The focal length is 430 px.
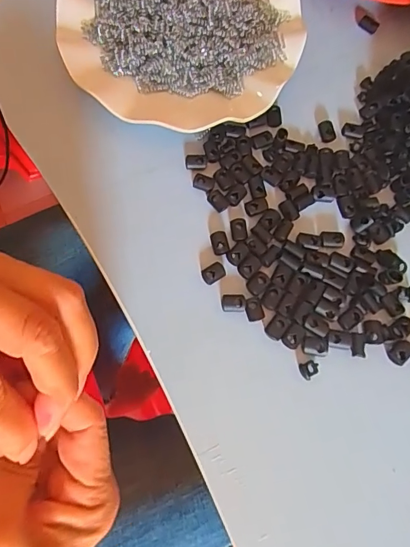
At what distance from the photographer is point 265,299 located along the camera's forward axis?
0.288 metres

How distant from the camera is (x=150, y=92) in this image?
29.8cm

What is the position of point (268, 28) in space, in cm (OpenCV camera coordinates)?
(4.8, -18.7, 29.9)

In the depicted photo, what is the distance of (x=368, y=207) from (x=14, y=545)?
0.880ft

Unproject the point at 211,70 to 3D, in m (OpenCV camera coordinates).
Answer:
(0.005, -0.151, 0.294)

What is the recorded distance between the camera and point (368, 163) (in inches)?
12.09

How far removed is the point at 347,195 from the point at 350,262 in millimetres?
48

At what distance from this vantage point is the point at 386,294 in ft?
0.961

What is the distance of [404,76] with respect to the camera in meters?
0.302

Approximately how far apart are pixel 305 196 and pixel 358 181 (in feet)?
0.132

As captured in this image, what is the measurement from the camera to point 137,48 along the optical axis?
291 millimetres

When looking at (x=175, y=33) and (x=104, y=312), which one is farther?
(x=104, y=312)

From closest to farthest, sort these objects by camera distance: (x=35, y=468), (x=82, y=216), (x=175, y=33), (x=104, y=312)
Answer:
1. (x=35, y=468)
2. (x=175, y=33)
3. (x=82, y=216)
4. (x=104, y=312)

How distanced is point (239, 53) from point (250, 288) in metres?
0.170

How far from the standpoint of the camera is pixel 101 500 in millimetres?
216

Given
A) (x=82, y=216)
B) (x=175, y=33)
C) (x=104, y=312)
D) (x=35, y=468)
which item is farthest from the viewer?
(x=104, y=312)

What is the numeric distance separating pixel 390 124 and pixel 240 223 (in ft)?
0.446

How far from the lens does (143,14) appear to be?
29.0cm

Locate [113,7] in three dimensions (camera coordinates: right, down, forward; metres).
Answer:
(-0.069, -0.203, 0.290)

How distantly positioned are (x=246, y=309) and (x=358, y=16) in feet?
0.844

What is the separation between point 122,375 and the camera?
0.795 meters

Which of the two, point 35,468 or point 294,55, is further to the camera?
point 294,55

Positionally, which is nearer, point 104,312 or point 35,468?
point 35,468
